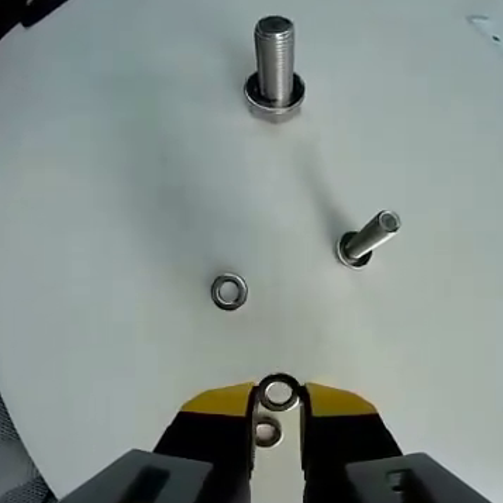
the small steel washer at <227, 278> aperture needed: 1.9 cm
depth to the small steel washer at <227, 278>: 16.2 cm
